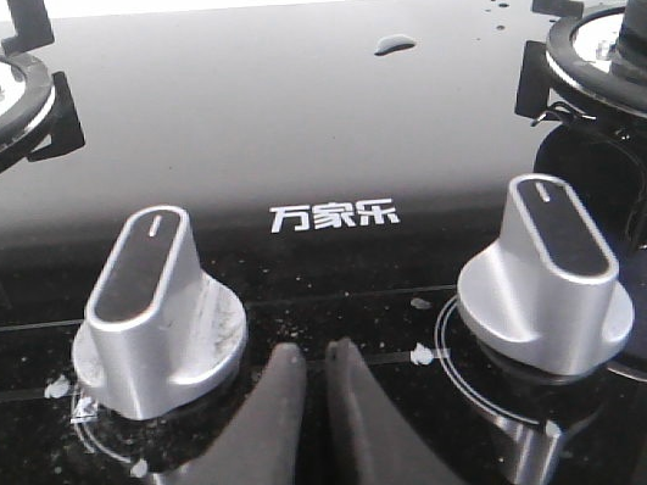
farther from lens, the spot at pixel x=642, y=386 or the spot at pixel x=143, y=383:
The spot at pixel x=642, y=386
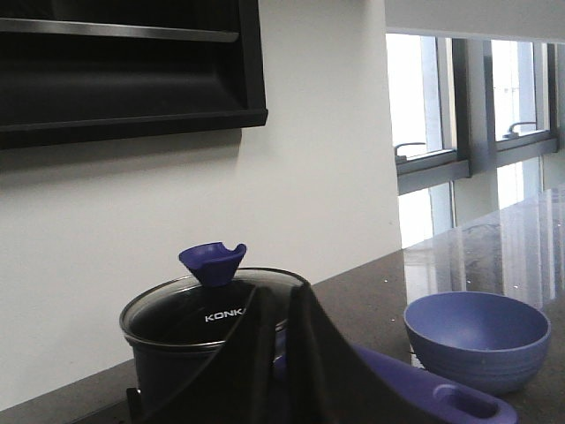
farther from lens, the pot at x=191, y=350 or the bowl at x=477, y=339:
The bowl
